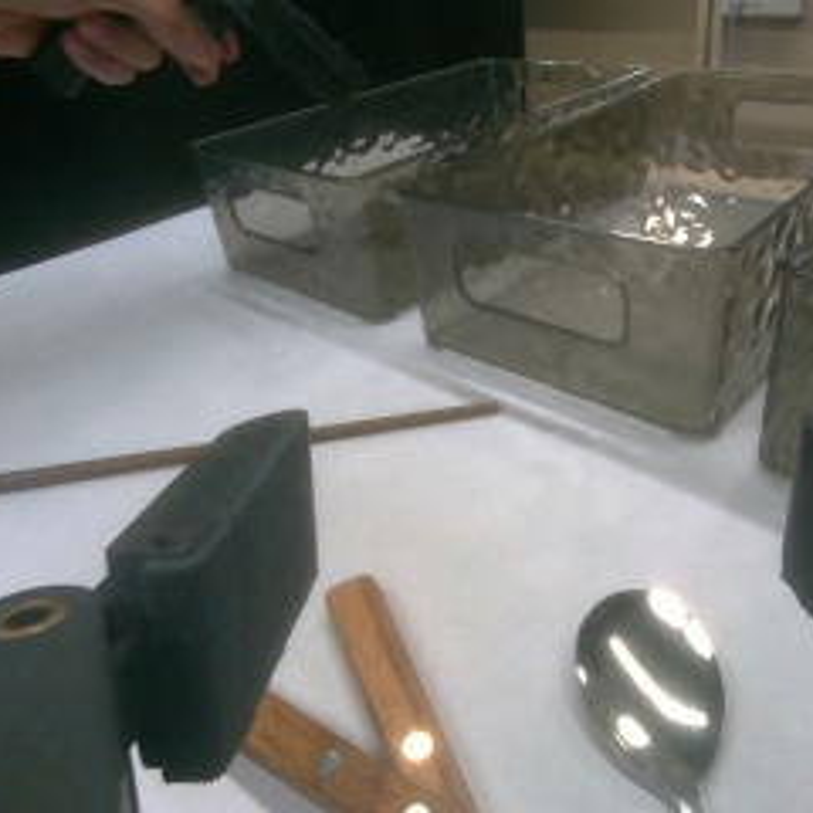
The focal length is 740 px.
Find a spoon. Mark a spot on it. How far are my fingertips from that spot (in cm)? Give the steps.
Where the fingertips would meet: pixel (541, 449), depth ≈ 11.2 cm
Spoon: pixel (645, 665), depth ≈ 18.9 cm
Forward = object depth - fingertip depth = 18.9 - 11.2 = 7.7 cm
Right of the fingertips ≈ 3.3 cm
Down from the fingertips ≈ 6.0 cm
Distance = √(forward² + right² + down²) = √(7.7² + 3.3² + 6.0²) = 10.3 cm
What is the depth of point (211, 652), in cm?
6.5
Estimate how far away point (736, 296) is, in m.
0.250
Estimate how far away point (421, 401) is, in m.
0.320
